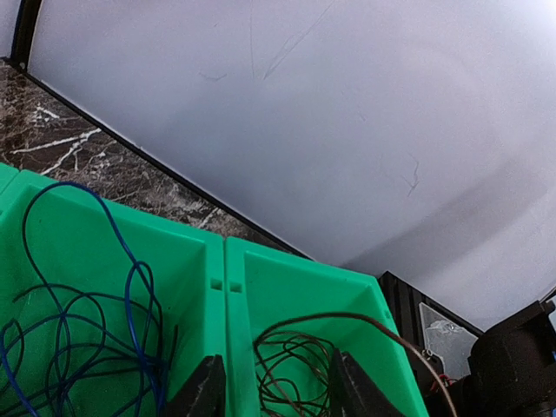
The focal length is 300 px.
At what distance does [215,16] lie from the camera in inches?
11.45

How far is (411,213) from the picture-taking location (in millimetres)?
344

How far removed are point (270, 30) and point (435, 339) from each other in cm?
41.9

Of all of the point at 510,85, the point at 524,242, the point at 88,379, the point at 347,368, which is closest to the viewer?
the point at 347,368

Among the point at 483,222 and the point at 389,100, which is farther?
the point at 483,222

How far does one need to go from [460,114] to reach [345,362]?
0.31 metres

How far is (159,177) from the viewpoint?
0.983 ft

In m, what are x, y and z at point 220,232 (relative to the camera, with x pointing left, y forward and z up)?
(0.049, 0.287, -0.022)

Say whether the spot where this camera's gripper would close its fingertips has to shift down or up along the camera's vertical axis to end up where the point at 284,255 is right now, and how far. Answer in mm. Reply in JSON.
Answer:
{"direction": "up", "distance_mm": 27}

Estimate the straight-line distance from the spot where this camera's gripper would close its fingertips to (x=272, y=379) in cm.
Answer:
10.3

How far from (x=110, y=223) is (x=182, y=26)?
0.941 feet

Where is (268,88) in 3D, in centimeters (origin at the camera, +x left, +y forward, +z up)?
(0.3, 31.9, 13.8)

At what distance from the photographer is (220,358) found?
0.09 metres

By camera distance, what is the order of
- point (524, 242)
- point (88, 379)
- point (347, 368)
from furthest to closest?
point (524, 242)
point (88, 379)
point (347, 368)

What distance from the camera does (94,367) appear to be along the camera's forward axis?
0.13m

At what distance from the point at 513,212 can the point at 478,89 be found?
16.9 cm

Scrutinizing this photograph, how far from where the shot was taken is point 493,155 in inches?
11.04

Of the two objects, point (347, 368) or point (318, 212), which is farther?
point (318, 212)

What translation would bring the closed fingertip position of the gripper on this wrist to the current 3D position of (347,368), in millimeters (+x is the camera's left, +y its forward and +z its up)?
(-20, -14, 7)

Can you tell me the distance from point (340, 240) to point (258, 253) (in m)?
0.24

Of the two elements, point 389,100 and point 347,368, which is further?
point 389,100

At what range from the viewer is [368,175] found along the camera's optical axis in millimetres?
337

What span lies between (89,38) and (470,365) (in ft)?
1.93

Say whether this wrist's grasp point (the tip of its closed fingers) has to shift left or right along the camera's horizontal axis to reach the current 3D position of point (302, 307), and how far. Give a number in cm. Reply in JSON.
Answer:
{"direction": "right", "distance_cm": 1.9}

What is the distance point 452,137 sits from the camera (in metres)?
0.29

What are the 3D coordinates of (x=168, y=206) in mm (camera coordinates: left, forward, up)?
(98, 276, 3)

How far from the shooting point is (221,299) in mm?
131
